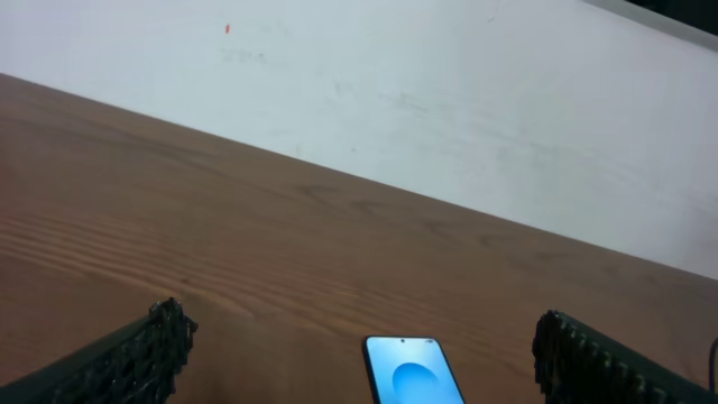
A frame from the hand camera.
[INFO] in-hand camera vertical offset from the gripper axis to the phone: Down 187 millimeters.
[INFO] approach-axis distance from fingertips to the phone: 131 millimeters.
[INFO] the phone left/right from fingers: Right 42 millimeters.
